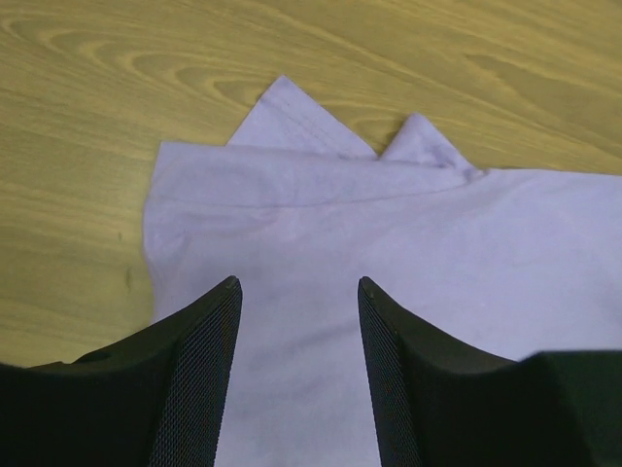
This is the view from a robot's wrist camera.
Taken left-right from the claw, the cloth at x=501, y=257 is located 14.7cm to the right.
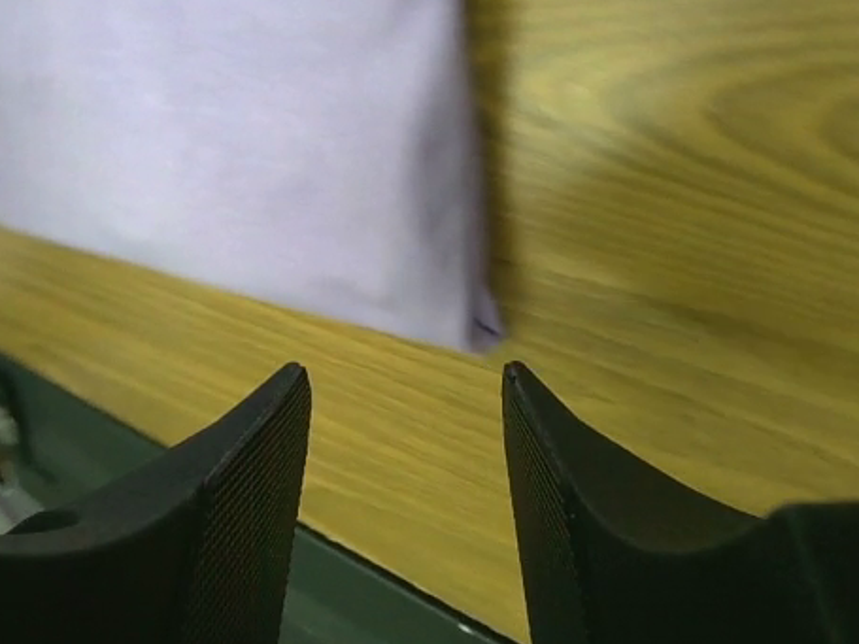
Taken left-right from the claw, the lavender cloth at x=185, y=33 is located 6.2cm to the left.
